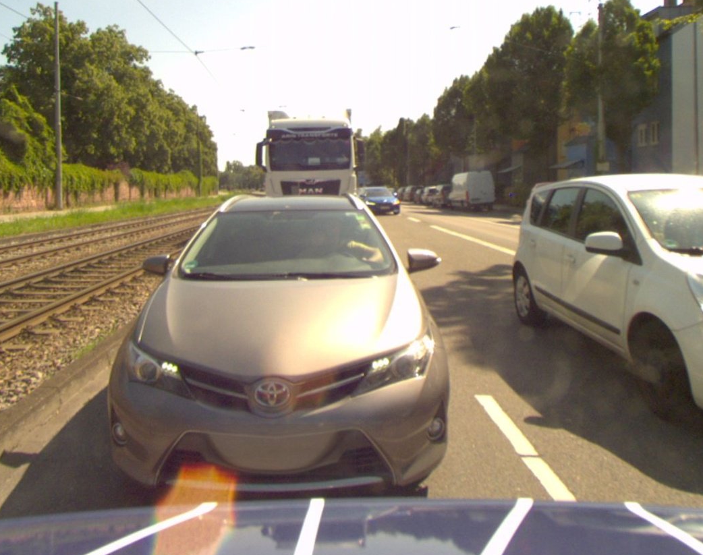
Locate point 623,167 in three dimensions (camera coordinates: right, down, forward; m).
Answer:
(13.98, -5.81, 32.20)

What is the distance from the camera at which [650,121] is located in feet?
109

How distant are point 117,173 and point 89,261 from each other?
35.4m

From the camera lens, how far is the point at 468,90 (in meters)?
51.5

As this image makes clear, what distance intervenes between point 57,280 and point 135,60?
55289 mm

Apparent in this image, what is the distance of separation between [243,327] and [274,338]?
205mm

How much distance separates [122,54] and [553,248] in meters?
61.9

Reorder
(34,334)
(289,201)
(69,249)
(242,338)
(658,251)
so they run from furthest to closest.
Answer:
1. (289,201)
2. (69,249)
3. (34,334)
4. (658,251)
5. (242,338)

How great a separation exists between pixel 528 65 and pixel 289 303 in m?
39.6

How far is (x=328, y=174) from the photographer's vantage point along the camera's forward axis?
16.3 metres

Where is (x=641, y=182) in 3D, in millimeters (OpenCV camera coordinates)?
(16016, -5451, 34766)

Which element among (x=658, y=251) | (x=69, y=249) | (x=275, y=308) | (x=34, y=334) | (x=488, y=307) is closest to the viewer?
(x=275, y=308)

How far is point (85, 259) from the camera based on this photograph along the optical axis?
14031 millimetres

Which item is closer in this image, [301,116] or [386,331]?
[386,331]

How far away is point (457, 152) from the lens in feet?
207

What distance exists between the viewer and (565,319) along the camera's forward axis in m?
5.46

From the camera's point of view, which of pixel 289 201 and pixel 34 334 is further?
pixel 289 201

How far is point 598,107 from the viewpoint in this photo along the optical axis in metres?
32.4

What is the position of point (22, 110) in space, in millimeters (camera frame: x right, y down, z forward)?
(-17068, -8592, 29911)

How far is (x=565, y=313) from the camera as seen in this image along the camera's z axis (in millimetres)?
5431

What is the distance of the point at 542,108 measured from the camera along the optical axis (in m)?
38.8

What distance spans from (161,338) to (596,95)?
33294 mm

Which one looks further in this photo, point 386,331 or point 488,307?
point 488,307
